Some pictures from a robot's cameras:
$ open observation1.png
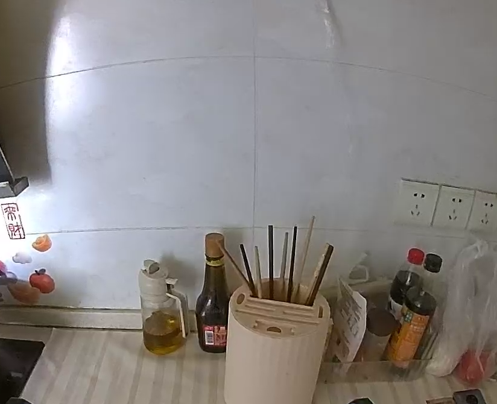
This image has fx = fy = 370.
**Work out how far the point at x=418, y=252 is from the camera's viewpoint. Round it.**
Roughly 56 cm

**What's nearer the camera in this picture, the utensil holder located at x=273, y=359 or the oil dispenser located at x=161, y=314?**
The utensil holder

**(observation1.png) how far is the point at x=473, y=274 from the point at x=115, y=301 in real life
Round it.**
Roughly 63 cm

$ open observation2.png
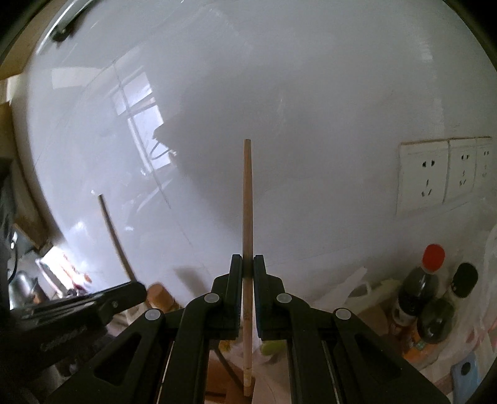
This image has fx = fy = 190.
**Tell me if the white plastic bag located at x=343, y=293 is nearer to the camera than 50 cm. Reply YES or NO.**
YES

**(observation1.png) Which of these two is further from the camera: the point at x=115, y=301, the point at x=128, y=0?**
The point at x=115, y=301

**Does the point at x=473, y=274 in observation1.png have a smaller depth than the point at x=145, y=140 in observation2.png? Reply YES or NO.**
NO

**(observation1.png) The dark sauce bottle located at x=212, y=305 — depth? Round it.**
Roughly 57 cm

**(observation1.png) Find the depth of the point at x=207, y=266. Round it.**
Roughly 56 cm

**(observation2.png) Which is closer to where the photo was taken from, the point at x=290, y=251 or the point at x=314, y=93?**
The point at x=314, y=93

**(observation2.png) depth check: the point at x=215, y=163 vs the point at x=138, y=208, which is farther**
The point at x=138, y=208

